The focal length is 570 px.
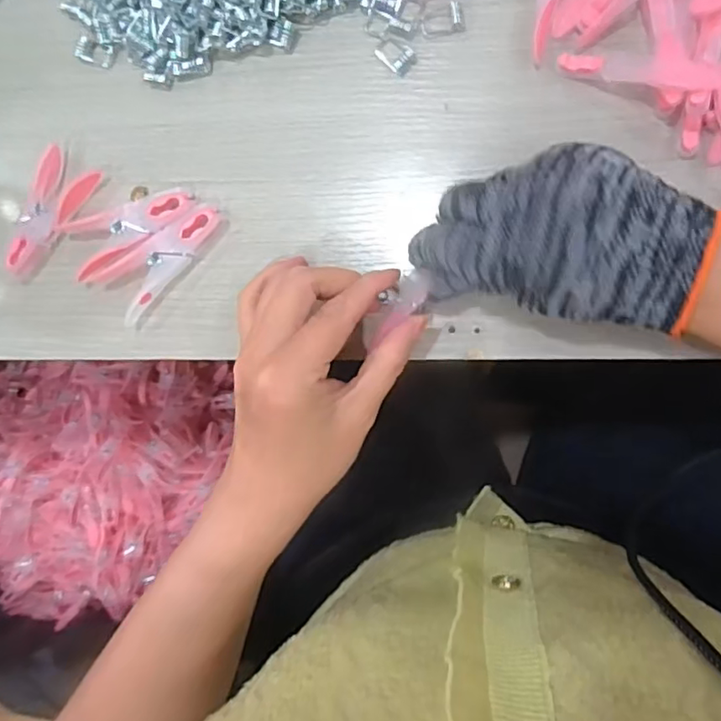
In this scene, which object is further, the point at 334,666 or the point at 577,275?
the point at 334,666

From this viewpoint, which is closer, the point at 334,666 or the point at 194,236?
the point at 334,666

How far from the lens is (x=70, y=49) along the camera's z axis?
0.351 meters

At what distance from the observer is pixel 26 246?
349mm

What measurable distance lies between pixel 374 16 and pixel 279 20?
0.054 m

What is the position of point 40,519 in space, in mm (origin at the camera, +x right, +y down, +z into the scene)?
(-422, 208, 834)

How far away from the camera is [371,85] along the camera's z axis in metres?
0.310

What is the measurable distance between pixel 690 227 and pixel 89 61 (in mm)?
350

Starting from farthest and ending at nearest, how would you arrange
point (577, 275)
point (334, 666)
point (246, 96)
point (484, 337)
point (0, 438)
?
point (0, 438) → point (246, 96) → point (484, 337) → point (334, 666) → point (577, 275)

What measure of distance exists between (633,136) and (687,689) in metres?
0.250

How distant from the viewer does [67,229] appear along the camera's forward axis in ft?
1.154

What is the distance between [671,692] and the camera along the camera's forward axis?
215 millimetres

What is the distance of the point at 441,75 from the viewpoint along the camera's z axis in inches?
11.84

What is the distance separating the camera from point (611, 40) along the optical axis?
0.910 feet

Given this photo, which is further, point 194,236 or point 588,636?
point 194,236

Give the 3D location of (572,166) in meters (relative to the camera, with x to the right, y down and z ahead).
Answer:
(0.089, -0.082, 0.226)

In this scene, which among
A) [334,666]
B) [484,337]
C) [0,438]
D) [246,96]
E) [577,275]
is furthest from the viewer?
[0,438]

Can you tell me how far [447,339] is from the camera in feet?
0.994

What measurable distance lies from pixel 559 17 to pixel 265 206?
191 millimetres

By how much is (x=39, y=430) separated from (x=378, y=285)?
769mm

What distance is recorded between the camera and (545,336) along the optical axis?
0.291 m

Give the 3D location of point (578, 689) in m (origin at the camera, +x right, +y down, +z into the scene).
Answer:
(0.084, 0.124, 0.222)

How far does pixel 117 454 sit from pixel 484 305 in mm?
640
